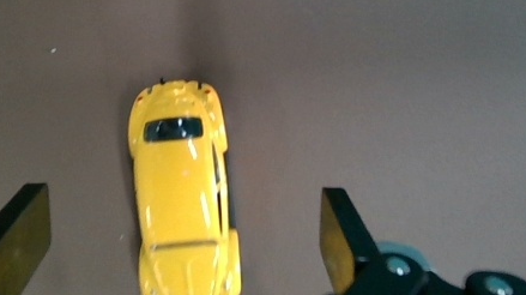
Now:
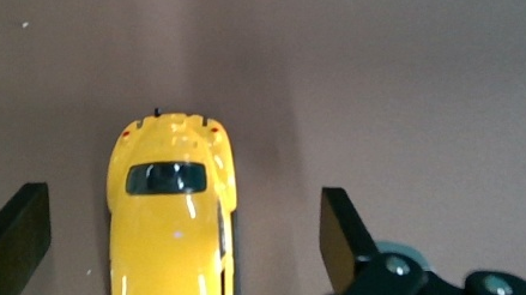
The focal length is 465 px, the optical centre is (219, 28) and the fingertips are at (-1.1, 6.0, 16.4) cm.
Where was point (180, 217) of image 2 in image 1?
[185, 158]
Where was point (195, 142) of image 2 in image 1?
[193, 101]
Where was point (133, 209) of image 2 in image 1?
[149, 153]
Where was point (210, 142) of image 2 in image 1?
[204, 101]
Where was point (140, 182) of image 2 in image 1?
[153, 134]
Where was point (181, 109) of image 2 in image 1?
[181, 77]
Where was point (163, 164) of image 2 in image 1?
[169, 120]
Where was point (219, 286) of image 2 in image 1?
[217, 204]
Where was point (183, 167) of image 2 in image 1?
[185, 121]
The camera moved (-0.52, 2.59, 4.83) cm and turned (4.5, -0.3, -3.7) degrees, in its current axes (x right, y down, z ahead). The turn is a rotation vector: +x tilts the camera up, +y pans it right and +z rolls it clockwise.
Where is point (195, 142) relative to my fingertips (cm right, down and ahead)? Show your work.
Match in image 1: (193, 101)
Lens distortion: small
Without the rotation = (193, 101) rotated by (-4.5, 0.3, 3.7) degrees = (189, 137)
Disparity in x = 189 - 195 = -6 px, too small to triangulate
Estimated depth ≈ 15.6 cm
Right of the camera = (x - centre x) * depth / focal length = (195 - 219) * 15.6 / 465 = -0.8 cm
Down from the camera = (y - centre y) * depth / focal length = (142 - 28) * 15.6 / 465 = 3.8 cm
From the fingertips = (right, down, depth) - fingertips = (-0.8, 3.8, 15.6) - (-1.1, 6.0, 16.4) = (0.3, -2.2, -0.8) cm
Between the fingers? no
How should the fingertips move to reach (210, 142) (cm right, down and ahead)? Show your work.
Match in image 1: (204, 101)
Lens distortion: small
Without the rotation = (204, 101) rotated by (-4.5, 0.3, 3.7) degrees = (200, 138)
Disparity in x = 200 - 210 = -10 px
Pixels from centre = 200 - 219 = -19 px
Depth = (focal length * move right - pixels from centre * move ahead) / disparity = (465 * (-0.52) - (-19) * 4.83) / (-10) = (-241.8 - (-91.77)) / (-10) = -150.03 / (-10) = 15.0 cm
Right of the camera = (x - centre x) * depth / focal length = (210 - 219) * 15.0 / 465 = -0.3 cm
Down from the camera = (y - centre y) * depth / focal length = (142 - 28) * 15.0 / 465 = 3.7 cm
From the fingertips = (right, down, depth) - fingertips = (-0.3, 3.7, 15.0) - (-1.1, 6.0, 16.4) = (0.8, -2.3, -1.4) cm
Between the fingers? no
